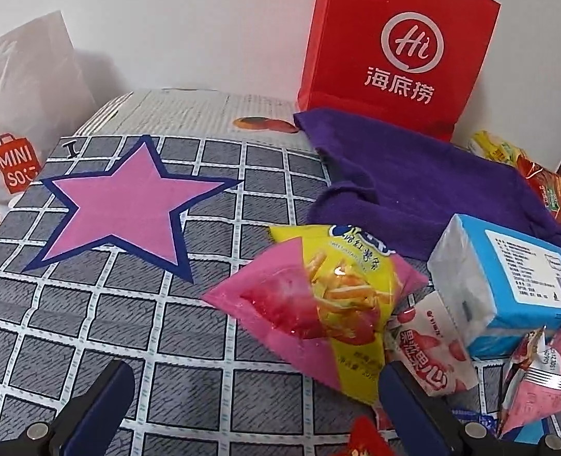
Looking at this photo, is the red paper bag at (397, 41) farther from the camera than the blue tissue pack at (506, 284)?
Yes.

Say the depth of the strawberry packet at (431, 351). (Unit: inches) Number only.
6.5

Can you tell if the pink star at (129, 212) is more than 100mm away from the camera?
Yes.

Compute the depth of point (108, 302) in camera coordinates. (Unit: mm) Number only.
165

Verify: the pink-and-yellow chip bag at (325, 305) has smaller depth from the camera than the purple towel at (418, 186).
Yes.

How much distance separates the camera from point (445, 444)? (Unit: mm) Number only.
57

